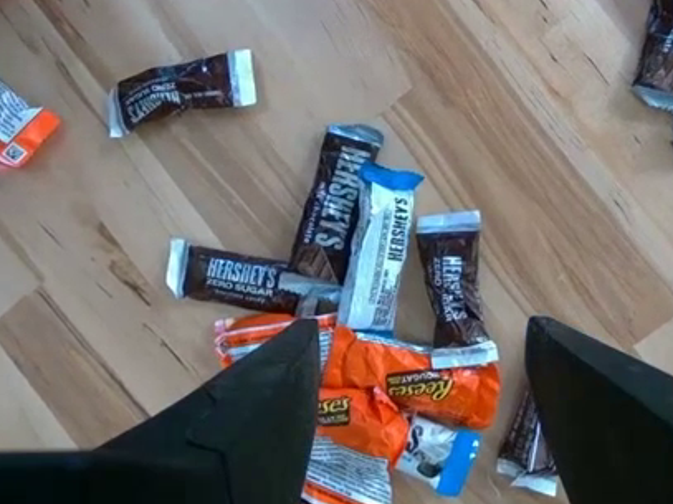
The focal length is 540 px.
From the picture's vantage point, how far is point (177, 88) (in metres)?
0.273

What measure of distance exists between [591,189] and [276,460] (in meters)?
0.233

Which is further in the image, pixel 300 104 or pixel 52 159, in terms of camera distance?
pixel 52 159

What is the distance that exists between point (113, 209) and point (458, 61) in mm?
196

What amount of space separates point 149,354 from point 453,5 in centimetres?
24.0

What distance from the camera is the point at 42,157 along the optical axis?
300mm

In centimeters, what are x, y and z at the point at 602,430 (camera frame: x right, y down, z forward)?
(3.8, 2.6, 7.4)

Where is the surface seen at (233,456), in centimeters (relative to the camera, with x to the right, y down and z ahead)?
(-1.1, 2.3, 6.1)

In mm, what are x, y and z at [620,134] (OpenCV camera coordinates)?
(140, -58, 253)

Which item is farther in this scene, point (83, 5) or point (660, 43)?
point (83, 5)

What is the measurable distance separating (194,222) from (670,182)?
242 mm

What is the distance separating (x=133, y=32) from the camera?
290 mm

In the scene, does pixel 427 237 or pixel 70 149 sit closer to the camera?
pixel 427 237

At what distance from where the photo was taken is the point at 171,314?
0.957ft

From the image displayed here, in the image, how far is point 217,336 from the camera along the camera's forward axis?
28.1 centimetres

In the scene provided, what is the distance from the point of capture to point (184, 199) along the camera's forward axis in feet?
0.946

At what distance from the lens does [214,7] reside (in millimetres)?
282

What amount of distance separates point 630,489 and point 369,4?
25.7 centimetres

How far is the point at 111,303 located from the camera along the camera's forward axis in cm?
29.6

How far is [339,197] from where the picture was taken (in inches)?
10.38

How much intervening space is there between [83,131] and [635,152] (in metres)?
0.285
